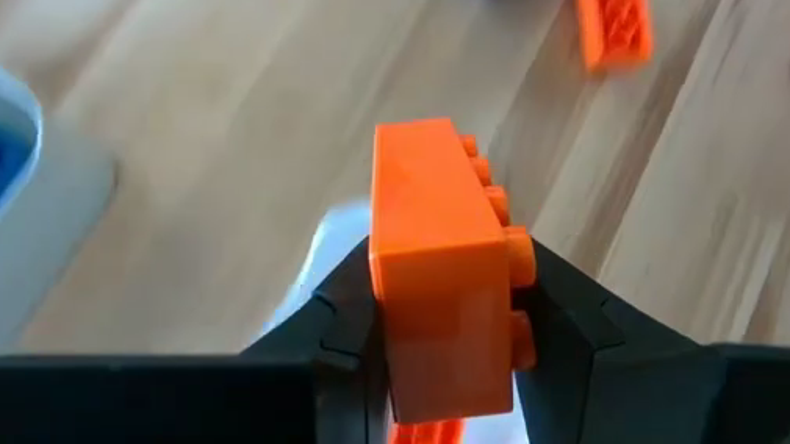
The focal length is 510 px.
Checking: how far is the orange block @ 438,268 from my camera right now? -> Approximately 2.9in.
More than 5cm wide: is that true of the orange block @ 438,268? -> No.
